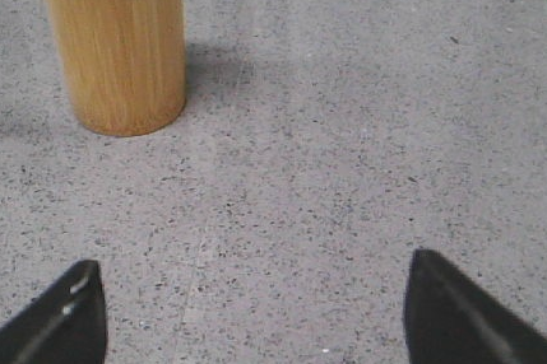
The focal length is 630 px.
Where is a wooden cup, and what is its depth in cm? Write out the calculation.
Location: (100, 37)
Edges: (53, 22), (181, 11)
Span in pixels = √((181 - 53)² + (22 - 11)²) = 128 px
True span ≈ 7.4 cm
Distance from the camera = focal length × true span / span in pixels = 630 × 7.4 / 128 = 36.4 cm
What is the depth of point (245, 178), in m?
0.388
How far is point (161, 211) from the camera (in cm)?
36.5
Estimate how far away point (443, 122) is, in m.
0.437
